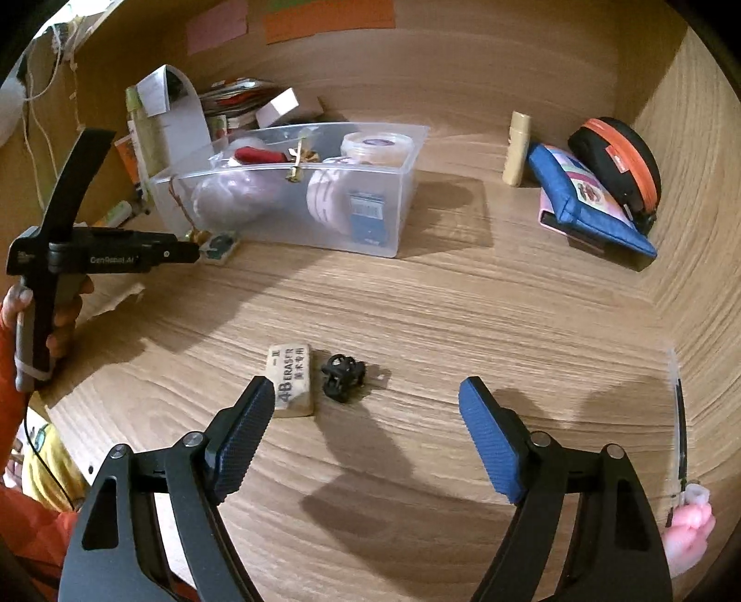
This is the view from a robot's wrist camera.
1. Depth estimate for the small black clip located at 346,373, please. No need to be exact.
0.13 meters.
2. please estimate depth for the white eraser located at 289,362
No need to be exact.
0.14 meters.
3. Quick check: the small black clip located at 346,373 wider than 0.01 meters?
Yep.
